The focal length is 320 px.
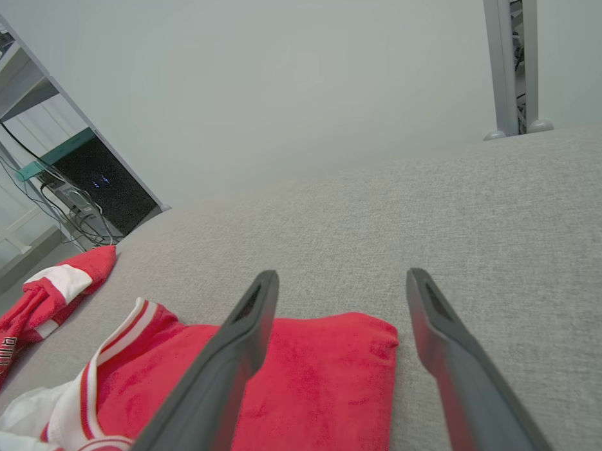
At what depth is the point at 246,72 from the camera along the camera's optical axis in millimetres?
613

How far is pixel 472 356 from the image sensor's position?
6.7 cm

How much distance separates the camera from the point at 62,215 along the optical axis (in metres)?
1.32

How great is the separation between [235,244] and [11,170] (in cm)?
133.0

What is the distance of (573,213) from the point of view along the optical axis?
0.575 feet

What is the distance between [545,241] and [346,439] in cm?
15.4

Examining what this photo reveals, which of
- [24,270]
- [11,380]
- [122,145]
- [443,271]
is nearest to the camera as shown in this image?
[443,271]

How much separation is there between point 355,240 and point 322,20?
1.382 ft

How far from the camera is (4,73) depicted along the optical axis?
852mm

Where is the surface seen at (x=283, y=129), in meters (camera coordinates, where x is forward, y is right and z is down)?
(0.668, -0.035, -0.200)

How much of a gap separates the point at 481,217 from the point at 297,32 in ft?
1.53

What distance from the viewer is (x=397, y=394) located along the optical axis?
0.15 m

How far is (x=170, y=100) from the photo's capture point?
28.80 inches

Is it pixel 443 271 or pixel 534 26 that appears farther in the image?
pixel 534 26

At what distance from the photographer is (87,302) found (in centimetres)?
41.2

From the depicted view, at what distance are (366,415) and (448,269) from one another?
0.329 feet

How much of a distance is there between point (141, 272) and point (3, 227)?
181.4 centimetres

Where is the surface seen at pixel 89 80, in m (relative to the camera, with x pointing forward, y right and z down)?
(0.778, -0.489, -0.339)

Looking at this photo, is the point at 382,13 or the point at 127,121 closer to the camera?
the point at 382,13

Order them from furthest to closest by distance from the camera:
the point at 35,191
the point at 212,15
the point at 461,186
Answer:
the point at 35,191
the point at 212,15
the point at 461,186

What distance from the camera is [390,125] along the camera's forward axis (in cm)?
56.8

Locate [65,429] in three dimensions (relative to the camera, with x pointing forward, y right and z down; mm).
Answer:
(172, -121, 106)

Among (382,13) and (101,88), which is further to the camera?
(101,88)
